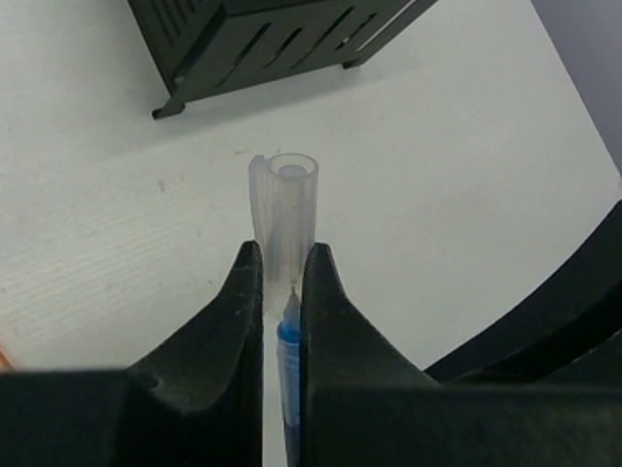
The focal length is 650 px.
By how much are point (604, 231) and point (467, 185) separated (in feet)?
1.236

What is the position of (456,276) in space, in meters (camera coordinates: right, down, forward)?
(0.114, 0.033, 0.509)

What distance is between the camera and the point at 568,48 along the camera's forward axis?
0.699 metres

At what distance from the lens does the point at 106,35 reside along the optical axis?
0.418 m

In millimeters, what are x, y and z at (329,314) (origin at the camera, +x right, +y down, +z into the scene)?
(3, 13, 102)

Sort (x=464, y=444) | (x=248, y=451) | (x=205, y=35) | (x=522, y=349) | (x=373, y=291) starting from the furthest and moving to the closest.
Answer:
(x=373, y=291), (x=205, y=35), (x=522, y=349), (x=248, y=451), (x=464, y=444)

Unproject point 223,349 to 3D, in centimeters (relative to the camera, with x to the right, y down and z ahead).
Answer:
(-1.2, 1.6, 9.0)

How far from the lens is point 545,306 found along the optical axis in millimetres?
177

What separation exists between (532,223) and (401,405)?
56.9cm

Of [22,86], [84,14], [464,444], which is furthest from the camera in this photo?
[84,14]

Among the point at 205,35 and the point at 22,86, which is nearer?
the point at 205,35

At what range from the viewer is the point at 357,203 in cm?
48.1

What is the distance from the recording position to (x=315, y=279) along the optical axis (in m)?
0.120

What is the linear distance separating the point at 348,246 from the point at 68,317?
19.7 cm

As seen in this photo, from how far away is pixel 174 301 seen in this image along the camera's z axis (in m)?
0.395

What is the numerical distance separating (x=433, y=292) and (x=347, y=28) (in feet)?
0.685

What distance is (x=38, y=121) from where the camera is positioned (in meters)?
0.382

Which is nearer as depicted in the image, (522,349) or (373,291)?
(522,349)

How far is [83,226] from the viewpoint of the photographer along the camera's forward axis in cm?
38.0

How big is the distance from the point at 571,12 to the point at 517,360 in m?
0.622

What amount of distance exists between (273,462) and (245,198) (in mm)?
167

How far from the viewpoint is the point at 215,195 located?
42.7 cm
